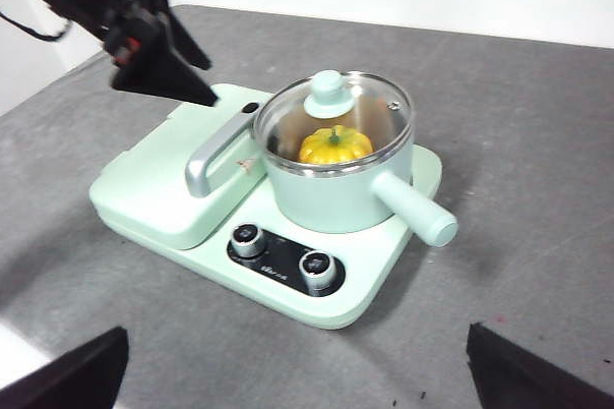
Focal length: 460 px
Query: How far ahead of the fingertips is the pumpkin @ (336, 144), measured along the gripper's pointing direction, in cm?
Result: 38.6cm
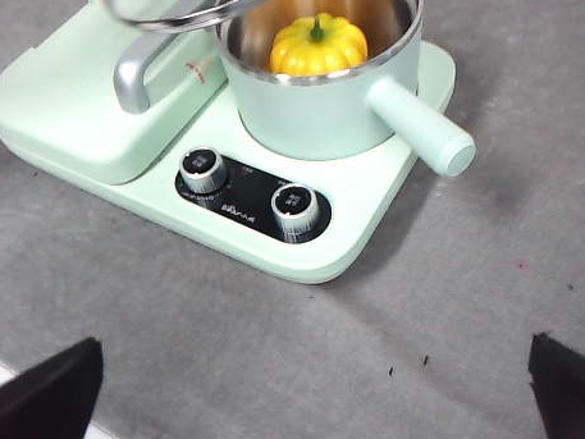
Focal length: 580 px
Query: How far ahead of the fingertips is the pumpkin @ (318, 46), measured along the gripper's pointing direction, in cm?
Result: 37.5cm
